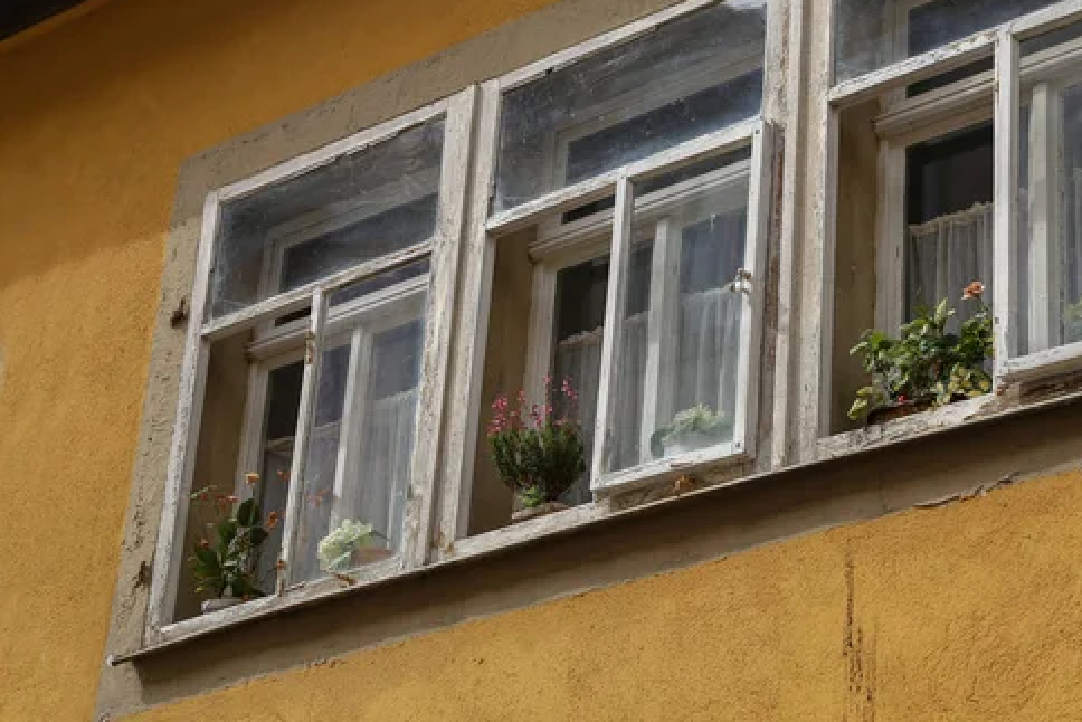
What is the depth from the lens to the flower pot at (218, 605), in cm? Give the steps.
Edge pixels: (200, 609), (240, 599)
True span parallel to the image plane ≈ 12.3 cm
Span in the image = √((240 − 200)² + (609 − 599)²) = 41 px
Focal length ≈ 2660 px
Depth = focal length × true span / span in the image = 2660 × 12.3 / 41 = 798.0 cm
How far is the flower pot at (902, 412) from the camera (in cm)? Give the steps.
Edge pixels: (866, 421), (929, 401)
True span parallel to the image plane ≈ 16.0 cm
Span in the image = √((929 − 866)² + (421 − 401)²) = 66 px
Depth = focal length × true span / span in the image = 2660 × 16.0 / 66 = 644.8 cm
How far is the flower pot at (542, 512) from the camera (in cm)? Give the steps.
Edge pixels: (510, 518), (565, 503)
True span parallel to the image plane ≈ 15.2 cm
Span in the image = √((565 − 510)² + (518 − 503)²) = 57 px
Depth = focal length × true span / span in the image = 2660 × 15.2 / 57 = 709.3 cm
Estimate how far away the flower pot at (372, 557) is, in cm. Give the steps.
Edge pixels: (351, 563), (393, 551)
True span parallel to the image plane ≈ 12.3 cm
Span in the image = √((393 − 351)² + (563 − 551)²) = 44 px
Depth = focal length × true span / span in the image = 2660 × 12.3 / 44 = 743.6 cm
